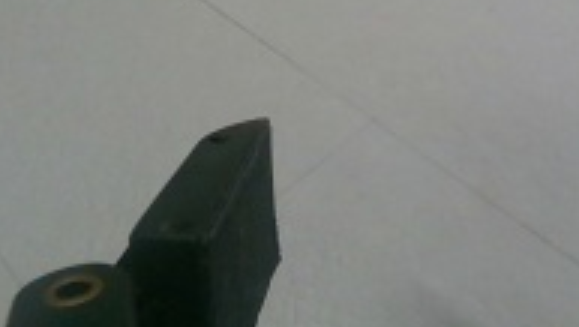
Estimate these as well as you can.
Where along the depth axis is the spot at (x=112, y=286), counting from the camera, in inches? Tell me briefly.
Along the camera's viewing axis, the spot at (x=112, y=286) is 3.0 in out.
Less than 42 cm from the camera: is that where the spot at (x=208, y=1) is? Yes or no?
yes
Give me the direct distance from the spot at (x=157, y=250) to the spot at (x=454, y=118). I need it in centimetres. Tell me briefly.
The distance from the spot at (x=157, y=250) to the spot at (x=454, y=118) is 11.9 cm.
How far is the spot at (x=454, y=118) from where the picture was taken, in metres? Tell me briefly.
In camera coordinates, the spot at (x=454, y=118) has a depth of 0.177 m.
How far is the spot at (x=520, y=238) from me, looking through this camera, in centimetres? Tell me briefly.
Looking through the camera, the spot at (x=520, y=238) is about 15.1 cm away.
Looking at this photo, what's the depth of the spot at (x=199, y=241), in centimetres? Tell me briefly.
Along the camera's viewing axis, the spot at (x=199, y=241) is 7.6 cm out.
